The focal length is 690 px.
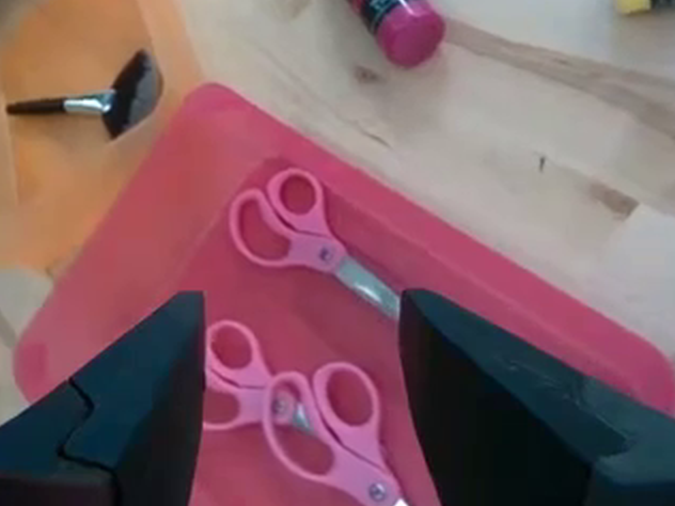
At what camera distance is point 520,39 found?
0.353 m

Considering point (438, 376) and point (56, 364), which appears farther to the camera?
point (56, 364)

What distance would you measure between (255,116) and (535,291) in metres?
0.158

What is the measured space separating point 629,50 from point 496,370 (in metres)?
0.291

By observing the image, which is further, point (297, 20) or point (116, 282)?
point (297, 20)

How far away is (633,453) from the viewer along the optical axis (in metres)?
0.065

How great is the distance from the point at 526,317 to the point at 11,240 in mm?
346

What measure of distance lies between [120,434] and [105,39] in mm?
488

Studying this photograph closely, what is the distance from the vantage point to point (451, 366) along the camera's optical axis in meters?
0.091

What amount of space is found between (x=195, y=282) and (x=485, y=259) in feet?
0.528

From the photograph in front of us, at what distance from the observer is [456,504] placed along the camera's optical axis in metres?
0.092

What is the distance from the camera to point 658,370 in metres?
0.276

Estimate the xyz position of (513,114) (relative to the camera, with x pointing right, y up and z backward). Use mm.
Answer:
(83, 67, -343)

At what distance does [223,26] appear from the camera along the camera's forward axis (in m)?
0.444

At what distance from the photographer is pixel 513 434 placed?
0.076 metres

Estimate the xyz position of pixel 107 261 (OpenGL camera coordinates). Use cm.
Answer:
(-12.3, -0.5, -36.2)

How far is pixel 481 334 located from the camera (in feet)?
0.301

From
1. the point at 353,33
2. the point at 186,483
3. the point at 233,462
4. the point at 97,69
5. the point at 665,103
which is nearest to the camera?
the point at 186,483

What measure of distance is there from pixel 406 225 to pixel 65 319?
0.185 m

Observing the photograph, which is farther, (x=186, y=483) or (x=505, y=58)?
(x=505, y=58)

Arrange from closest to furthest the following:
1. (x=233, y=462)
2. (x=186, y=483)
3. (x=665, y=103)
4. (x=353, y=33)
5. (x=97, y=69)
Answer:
1. (x=186, y=483)
2. (x=665, y=103)
3. (x=233, y=462)
4. (x=353, y=33)
5. (x=97, y=69)

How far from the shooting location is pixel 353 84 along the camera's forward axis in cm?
38.7

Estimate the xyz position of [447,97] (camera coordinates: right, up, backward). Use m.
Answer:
(0.055, 0.080, -0.360)
